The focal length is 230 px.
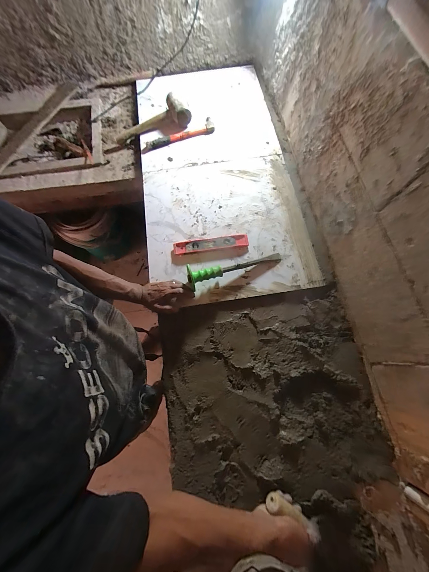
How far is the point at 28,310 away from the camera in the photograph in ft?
0.796

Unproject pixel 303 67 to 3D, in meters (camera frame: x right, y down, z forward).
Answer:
(0.262, -0.644, 0.665)

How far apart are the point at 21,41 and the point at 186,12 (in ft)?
2.036

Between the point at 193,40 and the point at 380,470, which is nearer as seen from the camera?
the point at 380,470

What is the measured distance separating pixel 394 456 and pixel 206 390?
1.510 feet

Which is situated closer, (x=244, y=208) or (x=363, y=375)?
(x=363, y=375)

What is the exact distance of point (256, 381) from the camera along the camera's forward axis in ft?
1.900

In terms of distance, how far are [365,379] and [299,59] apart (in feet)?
3.080

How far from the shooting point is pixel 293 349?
1.967ft

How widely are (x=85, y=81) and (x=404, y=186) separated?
4.117ft

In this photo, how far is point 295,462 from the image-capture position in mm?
514

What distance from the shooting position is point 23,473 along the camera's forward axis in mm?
175

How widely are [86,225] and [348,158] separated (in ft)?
3.790

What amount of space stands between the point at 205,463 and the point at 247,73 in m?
1.334

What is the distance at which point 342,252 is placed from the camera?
1.987 ft

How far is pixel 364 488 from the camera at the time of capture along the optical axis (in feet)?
1.666

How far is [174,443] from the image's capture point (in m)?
0.536

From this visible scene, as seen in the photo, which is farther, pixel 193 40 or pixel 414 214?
pixel 193 40

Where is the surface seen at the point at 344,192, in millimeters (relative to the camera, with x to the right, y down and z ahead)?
(330, -238, 571)

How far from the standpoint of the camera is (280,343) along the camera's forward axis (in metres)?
0.608

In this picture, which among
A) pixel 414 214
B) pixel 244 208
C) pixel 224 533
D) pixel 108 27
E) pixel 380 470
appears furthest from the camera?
pixel 108 27

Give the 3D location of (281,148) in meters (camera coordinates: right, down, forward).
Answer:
(0.245, -0.501, 0.822)

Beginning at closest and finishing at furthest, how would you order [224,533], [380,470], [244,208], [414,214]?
[224,533] < [414,214] < [380,470] < [244,208]
